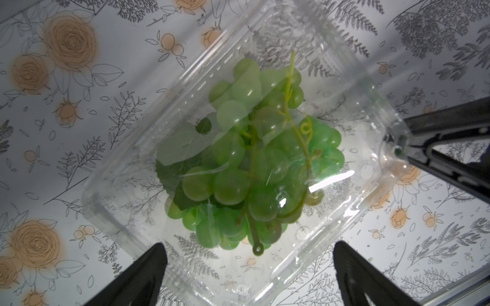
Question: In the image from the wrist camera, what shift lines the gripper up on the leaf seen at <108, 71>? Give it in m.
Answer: left 0.119m, then up 0.079m

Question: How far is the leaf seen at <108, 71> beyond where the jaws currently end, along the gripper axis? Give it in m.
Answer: 0.097m

